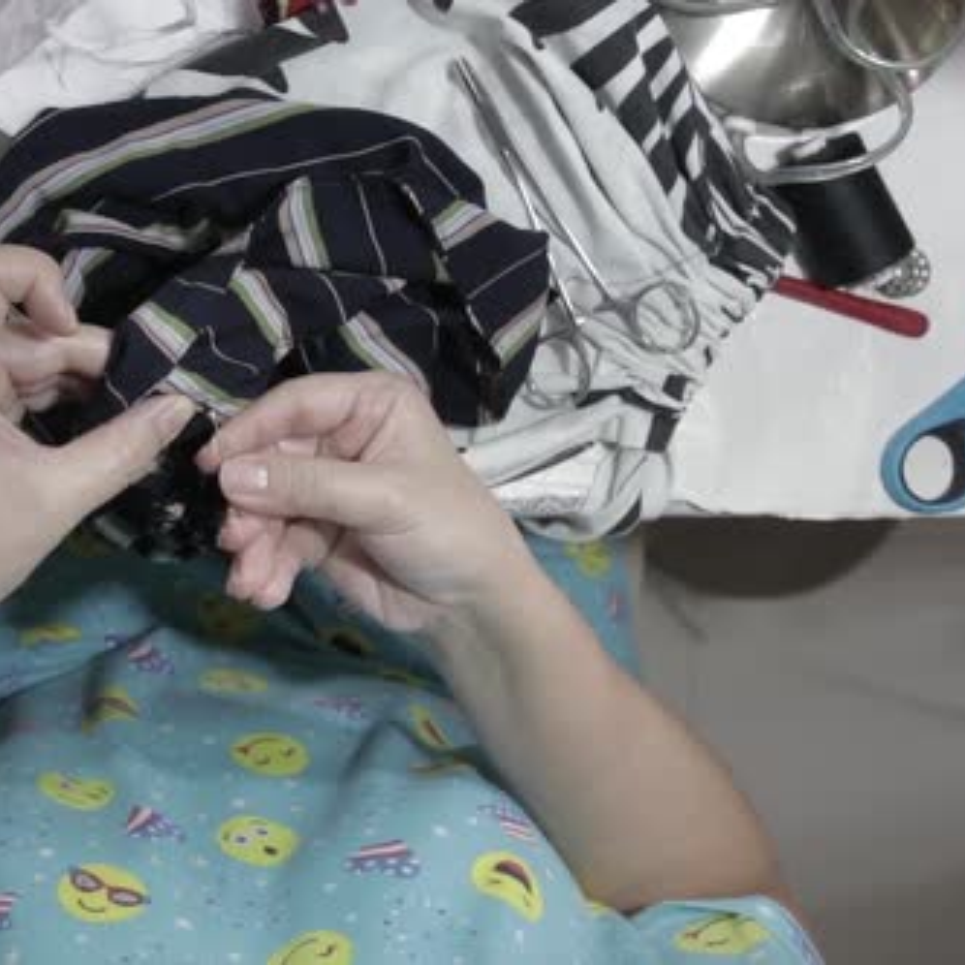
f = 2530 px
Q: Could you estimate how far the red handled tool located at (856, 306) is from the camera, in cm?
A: About 114.2cm
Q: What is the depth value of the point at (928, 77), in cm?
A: About 114.2cm
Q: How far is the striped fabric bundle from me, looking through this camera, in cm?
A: About 102.3cm
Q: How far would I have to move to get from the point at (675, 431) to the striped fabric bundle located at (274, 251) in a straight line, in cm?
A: About 23.3cm
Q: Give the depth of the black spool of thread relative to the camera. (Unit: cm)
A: About 112.4cm
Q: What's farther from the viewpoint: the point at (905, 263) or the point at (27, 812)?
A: The point at (905, 263)
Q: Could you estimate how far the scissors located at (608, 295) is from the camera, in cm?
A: About 110.1cm
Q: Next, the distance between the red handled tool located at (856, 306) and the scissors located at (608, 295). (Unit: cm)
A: About 12.5cm
